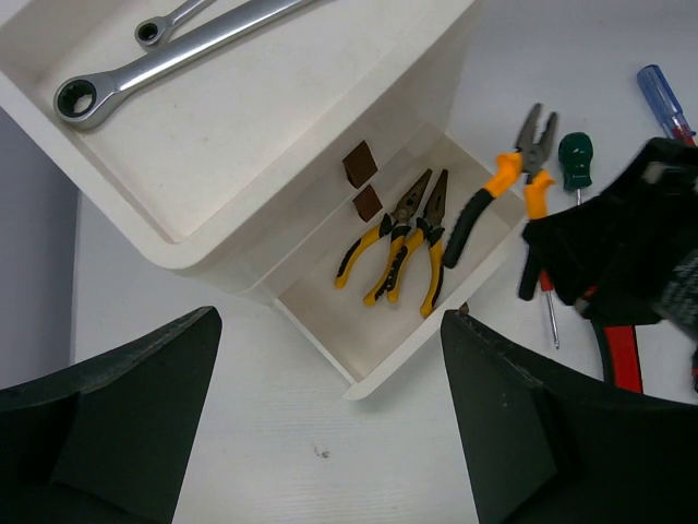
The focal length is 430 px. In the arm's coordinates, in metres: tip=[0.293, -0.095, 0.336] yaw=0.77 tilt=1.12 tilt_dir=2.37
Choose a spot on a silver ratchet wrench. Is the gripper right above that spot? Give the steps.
Silver ratchet wrench: at (85, 100)
Where the gripper would land: (360, 354)
Error right in the image: about -0.168 m
Error up in the image: about 0.150 m
Image right, in the arm's axes = (cos(yaw), sin(yaw)) = (cos(0.77), sin(0.77)) = (0.718, 0.696)
Image up, in the arm's axes = (-sin(yaw), cos(yaw)) = (-0.696, 0.718)
Move = error right * image right + error up * image up = -0.168 * (0.718, 0.696) + 0.150 * (-0.696, 0.718) = (-0.225, -0.009) m
Goal = tip + move = (0.293, -0.095) + (-0.225, -0.009) = (0.068, -0.104) m
Length of the move = sqrt((-0.225)^2 + (-0.009)^2) = 0.225 m
Lined up (within 0.02 m)? 0.225 >= 0.02, so no
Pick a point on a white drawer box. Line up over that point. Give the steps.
White drawer box: at (216, 171)
Where the gripper would land: (360, 354)
Error right in the image: about -0.077 m
Error up in the image: about 0.097 m
Image right, in the arm's axes = (cos(yaw), sin(yaw)) = (cos(0.77), sin(0.77)) = (0.718, 0.696)
Image up, in the arm's axes = (-sin(yaw), cos(yaw)) = (-0.696, 0.718)
Move = error right * image right + error up * image up = -0.077 * (0.718, 0.696) + 0.097 * (-0.696, 0.718) = (-0.123, 0.016) m
Goal = tip + move = (0.293, -0.095) + (-0.123, 0.016) = (0.170, -0.079) m
Length of the move = sqrt((-0.123)^2 + 0.016^2) = 0.124 m
Already lined up (within 0.02 m)? 0.124 >= 0.02, so no
